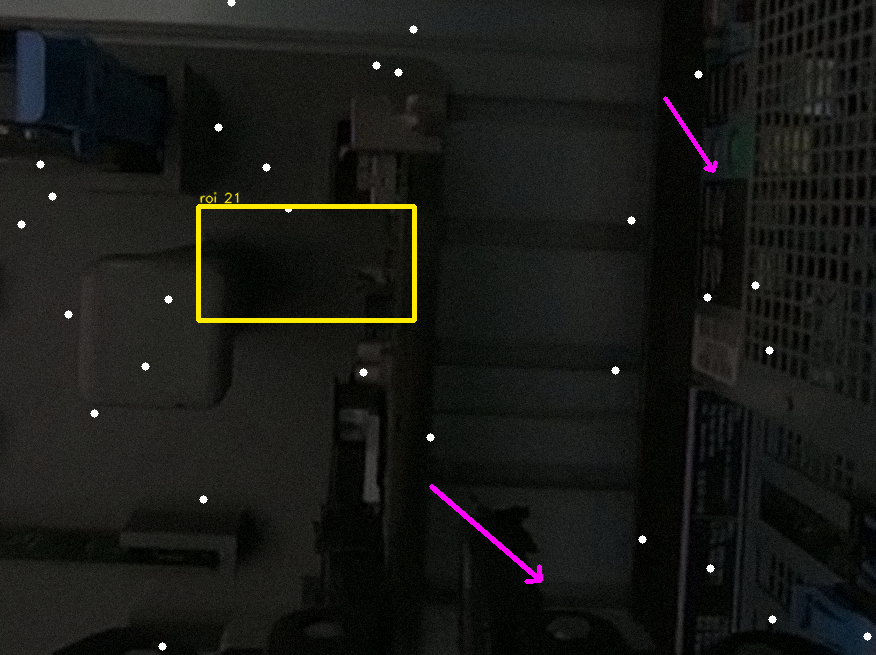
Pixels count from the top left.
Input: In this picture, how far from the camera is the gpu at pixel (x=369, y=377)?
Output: around 11 inches
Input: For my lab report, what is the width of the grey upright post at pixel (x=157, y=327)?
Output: around 1 inch
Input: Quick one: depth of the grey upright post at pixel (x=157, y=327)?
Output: around 8 inches
